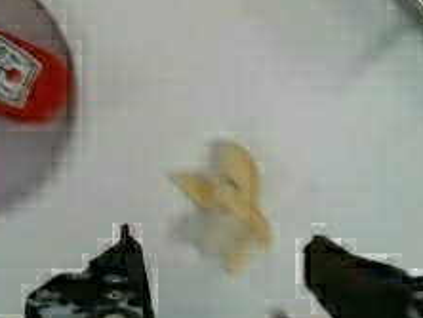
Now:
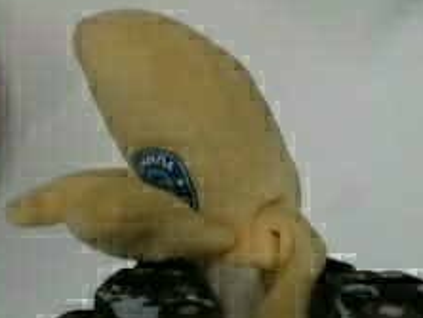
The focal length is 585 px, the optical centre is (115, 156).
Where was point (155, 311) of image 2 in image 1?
on the gripper
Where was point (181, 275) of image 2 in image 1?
on the gripper
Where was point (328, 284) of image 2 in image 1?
on the gripper
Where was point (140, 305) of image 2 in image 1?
on the gripper
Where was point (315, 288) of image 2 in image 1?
on the gripper
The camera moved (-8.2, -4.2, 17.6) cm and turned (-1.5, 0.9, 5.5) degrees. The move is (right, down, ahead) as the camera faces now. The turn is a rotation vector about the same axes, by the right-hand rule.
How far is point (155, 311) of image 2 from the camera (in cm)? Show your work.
Match in image 1: it moves with the camera, so can't triangulate
Estimated depth: about 11.5 cm
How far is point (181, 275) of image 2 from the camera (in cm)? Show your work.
Match in image 1: it moves with the camera, so can't triangulate
Estimated depth: about 13.5 cm
